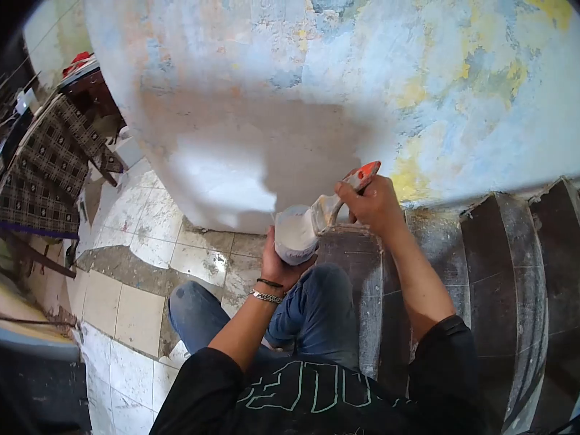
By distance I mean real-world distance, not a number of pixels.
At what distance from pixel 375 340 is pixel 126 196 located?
1.552 meters

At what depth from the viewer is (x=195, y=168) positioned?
63.0cm

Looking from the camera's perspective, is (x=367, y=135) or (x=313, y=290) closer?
(x=367, y=135)

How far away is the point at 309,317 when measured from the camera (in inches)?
20.88

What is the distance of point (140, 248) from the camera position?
3.277ft

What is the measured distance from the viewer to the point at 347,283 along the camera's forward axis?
20.45 inches

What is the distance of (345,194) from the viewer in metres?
0.306

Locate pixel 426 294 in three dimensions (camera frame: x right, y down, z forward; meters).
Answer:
(0.204, 0.117, 0.277)

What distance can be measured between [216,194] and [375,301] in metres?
0.684

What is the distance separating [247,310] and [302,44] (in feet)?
1.557

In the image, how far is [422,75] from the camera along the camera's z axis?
28.1 centimetres

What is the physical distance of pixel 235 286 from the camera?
94.5cm

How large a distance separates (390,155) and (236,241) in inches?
31.38

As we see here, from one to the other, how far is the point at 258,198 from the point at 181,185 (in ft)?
0.954

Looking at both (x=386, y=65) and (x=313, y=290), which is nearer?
(x=386, y=65)

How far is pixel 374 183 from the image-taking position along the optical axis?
0.294 m

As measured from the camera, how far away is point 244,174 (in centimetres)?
63.5

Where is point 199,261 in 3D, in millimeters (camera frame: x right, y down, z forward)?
(-430, 206, 982)

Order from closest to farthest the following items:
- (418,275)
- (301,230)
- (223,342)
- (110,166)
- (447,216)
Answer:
(418,275), (223,342), (301,230), (447,216), (110,166)

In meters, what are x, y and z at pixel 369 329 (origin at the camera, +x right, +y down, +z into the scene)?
(0.268, 0.385, 0.659)

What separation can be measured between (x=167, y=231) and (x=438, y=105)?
4.005 feet

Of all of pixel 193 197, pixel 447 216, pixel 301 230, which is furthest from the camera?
pixel 193 197

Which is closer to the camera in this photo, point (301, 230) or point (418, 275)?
point (418, 275)
